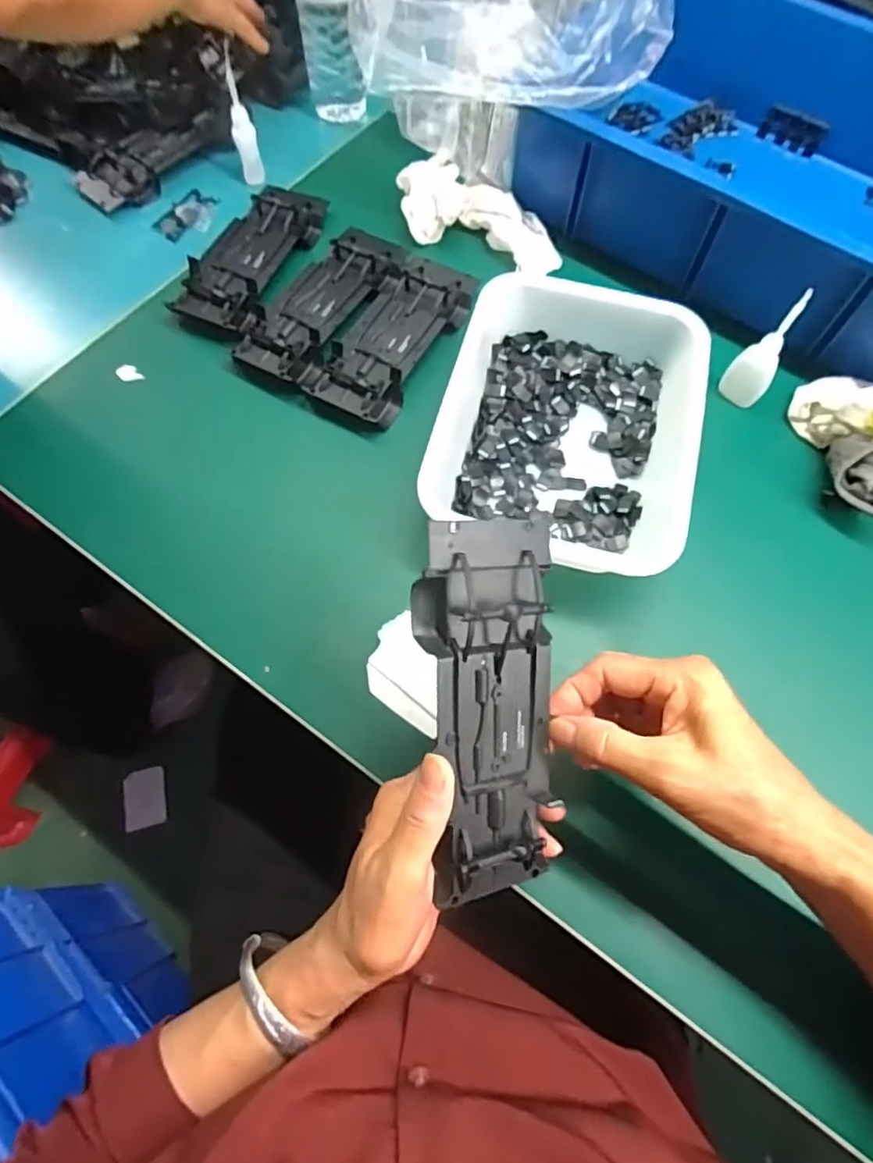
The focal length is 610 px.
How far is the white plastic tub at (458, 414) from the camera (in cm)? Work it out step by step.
Edge pixels: (619, 290), (558, 565)
True size ~ 22.4 cm
Apparent size = sqrt((619 - 558)**2 + (565 - 290)**2) = 282 px
Distance from the camera = focal length * true size / apparent size = 610 * 22.4 / 282 = 48.5 cm
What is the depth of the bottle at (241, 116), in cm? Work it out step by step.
Edge pixels: (224, 40), (261, 187)
True size ~ 15.1 cm
Apparent size = sqrt((261 - 224)**2 + (187 - 40)**2) = 152 px
Distance from the camera = focal length * true size / apparent size = 610 * 15.1 / 152 = 60.6 cm
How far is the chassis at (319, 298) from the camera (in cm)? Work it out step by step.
Edge pixels: (372, 236), (263, 374)
True size ~ 15.9 cm
Apparent size = sqrt((372 - 263)**2 + (374 - 236)**2) = 176 px
Distance from the camera = focal length * true size / apparent size = 610 * 15.9 / 176 = 55.1 cm
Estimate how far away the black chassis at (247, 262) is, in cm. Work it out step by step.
Edge pixels: (295, 191), (195, 326)
True size ~ 15.9 cm
Apparent size = sqrt((295 - 195)**2 + (326 - 191)**2) = 168 px
Distance from the camera = focal length * true size / apparent size = 610 * 15.9 / 168 = 57.7 cm
